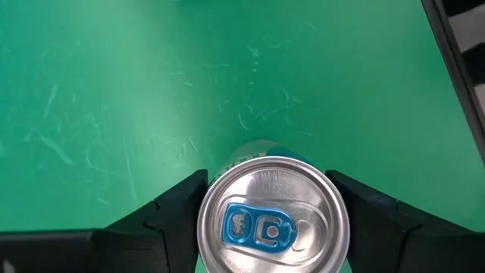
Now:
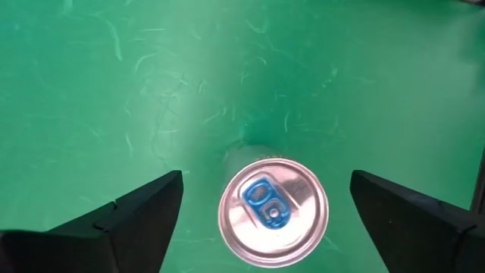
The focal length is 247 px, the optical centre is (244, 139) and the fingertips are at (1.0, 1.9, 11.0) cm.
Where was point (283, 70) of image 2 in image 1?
[211, 80]
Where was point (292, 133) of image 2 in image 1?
[254, 128]
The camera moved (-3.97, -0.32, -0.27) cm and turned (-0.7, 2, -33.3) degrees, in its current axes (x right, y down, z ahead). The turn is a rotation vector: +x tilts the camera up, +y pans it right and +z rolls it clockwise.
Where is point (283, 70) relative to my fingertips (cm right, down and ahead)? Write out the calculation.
In image 1: (211, 80)
Lens distortion: small
Corrected for the turn = (211, 80) rotated by (0.7, -2, 33.3) degrees = (242, 66)
Parallax in x = 242 - 283 = -41 px
Pixels from centre = 242 - 244 = -2 px
Depth = (focal length · move right - pixels from centre · move ahead) / parallax = (247 · (-3.97) - (-2) · (-0.27)) / (-41) = (-980.59 - 0.54) / (-41) = -981.13 / (-41) = 23.9 cm
Right of the camera = (x - centre x) · depth / focal length = (283 - 244) · 23.9 / 247 = 3.8 cm
Down from the camera = (y - centre y) · depth / focal length = (70 - 139) · 23.9 / 247 = -6.7 cm
From the fingertips = (right, down, depth) - fingertips = (3.8, -6.7, 23.9) - (1.0, 1.9, 11.0) = (2.8, -8.6, 12.9) cm
Between the fingers? no
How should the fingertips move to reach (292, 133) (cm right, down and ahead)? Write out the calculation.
In image 1: (254, 128)
Lens distortion: small
Corrected for the turn = (254, 128) rotated by (0.7, -2, 33.3) degrees = (251, 130)
Parallax in x = 251 - 292 = -41 px
Pixels from centre = 251 - 244 = 7 px
Depth = (focal length · move right - pixels from centre · move ahead) / parallax = (247 · (-3.97) - 7 · (-0.27)) / (-41) = (-980.59 - (-1.89)) / (-41) = -978.7 / (-41) = 23.9 cm
Right of the camera = (x - centre x) · depth / focal length = (292 - 244) · 23.9 / 247 = 4.6 cm
Down from the camera = (y - centre y) · depth / focal length = (133 - 139) · 23.9 / 247 = -0.6 cm
From the fingertips = (right, down, depth) - fingertips = (4.6, -0.6, 23.9) - (1.0, 1.9, 11.0) = (3.6, -2.5, 12.9) cm
Between the fingers? no
